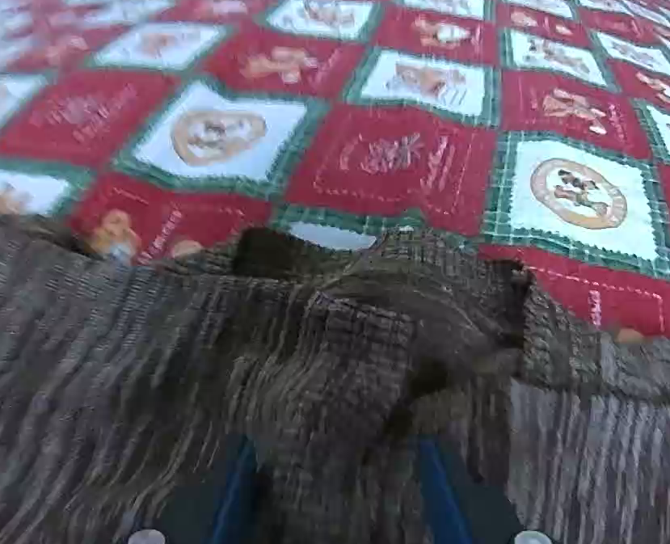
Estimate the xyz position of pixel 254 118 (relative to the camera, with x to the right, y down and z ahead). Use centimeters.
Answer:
(-4.4, -8.6, 26.4)

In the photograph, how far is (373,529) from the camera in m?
0.11

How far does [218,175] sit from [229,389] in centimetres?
12.3

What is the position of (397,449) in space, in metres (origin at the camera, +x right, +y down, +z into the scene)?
(0.017, 0.047, 0.125)

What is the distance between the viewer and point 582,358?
0.14m

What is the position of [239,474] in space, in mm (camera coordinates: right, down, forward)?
(-20, 42, 96)

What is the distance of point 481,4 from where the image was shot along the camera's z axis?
43.0cm

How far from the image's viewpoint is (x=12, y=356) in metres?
0.14

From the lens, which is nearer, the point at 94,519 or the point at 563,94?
the point at 94,519

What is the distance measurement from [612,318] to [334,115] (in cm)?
17.8

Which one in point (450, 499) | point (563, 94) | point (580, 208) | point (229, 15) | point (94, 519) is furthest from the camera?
point (229, 15)

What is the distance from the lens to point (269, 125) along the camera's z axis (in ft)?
0.85

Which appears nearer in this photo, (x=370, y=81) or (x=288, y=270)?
(x=288, y=270)

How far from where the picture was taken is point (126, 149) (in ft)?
0.79

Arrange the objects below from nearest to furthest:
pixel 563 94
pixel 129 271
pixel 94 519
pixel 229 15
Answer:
1. pixel 94 519
2. pixel 129 271
3. pixel 563 94
4. pixel 229 15

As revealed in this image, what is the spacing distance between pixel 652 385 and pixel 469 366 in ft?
0.21

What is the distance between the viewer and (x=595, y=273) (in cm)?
18.8

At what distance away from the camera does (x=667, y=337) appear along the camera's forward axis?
165 mm

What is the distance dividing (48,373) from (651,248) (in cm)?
25.0

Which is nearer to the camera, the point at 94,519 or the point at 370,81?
the point at 94,519

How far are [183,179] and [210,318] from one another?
9.7 centimetres

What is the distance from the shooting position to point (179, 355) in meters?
0.15

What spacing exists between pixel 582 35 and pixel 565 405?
0.41 m
